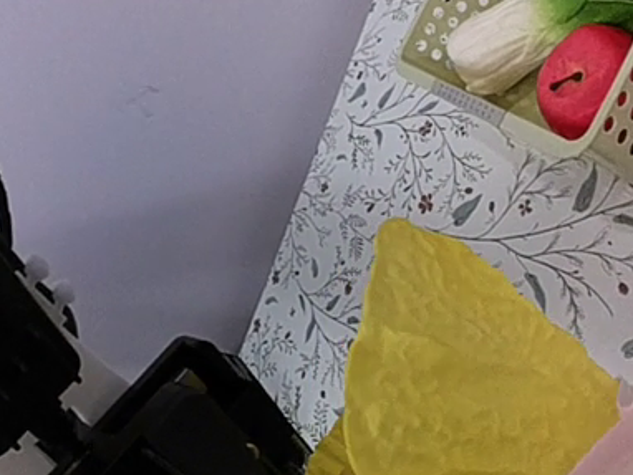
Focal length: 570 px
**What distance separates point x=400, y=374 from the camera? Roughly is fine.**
16 cm

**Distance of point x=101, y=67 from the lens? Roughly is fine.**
60 cm

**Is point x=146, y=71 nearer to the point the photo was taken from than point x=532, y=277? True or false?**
false

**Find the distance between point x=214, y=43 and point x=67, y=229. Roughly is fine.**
28 cm

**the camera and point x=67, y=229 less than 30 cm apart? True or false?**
false

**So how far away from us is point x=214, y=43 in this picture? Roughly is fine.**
65 cm

